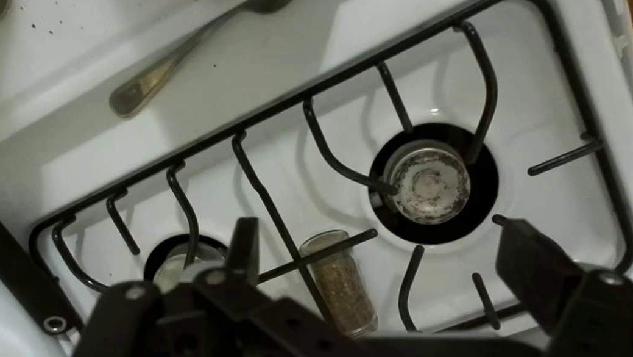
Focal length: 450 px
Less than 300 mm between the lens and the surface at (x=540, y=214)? No
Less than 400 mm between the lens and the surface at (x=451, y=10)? Yes
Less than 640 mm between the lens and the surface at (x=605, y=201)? Yes
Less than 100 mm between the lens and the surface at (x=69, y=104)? No
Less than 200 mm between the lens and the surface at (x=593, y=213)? No
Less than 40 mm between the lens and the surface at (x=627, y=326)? No
